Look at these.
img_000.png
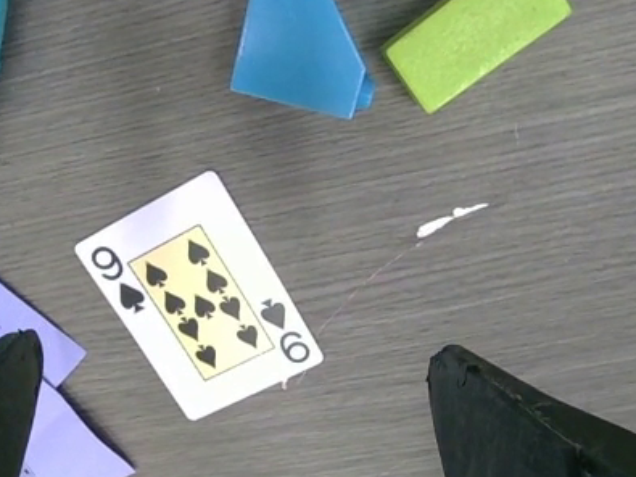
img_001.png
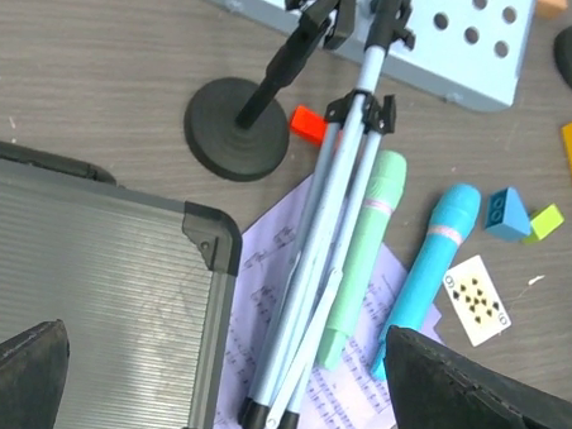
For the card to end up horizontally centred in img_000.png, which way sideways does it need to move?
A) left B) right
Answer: B
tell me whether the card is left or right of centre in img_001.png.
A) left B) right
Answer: B
